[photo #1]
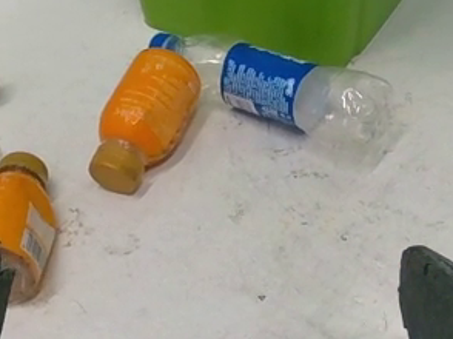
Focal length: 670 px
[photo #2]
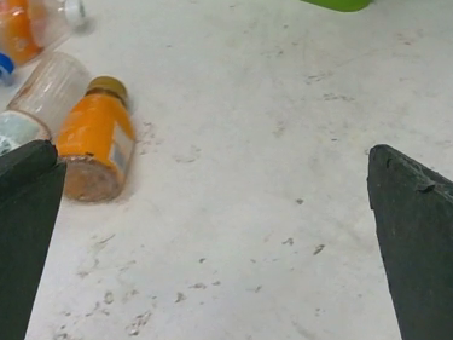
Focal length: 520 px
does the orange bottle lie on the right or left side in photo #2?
left
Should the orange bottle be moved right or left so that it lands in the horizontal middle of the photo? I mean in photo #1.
right
